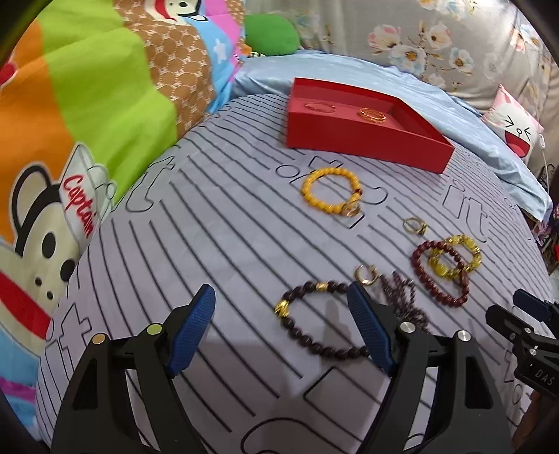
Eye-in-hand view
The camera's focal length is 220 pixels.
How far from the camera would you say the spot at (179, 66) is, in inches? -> 9.9 in
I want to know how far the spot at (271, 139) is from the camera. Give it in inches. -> 10.8 in
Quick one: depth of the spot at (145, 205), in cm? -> 18.4 cm
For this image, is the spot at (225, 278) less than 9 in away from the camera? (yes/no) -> yes
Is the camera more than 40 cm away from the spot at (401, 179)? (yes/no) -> no
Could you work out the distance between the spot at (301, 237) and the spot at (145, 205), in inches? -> 6.1 in
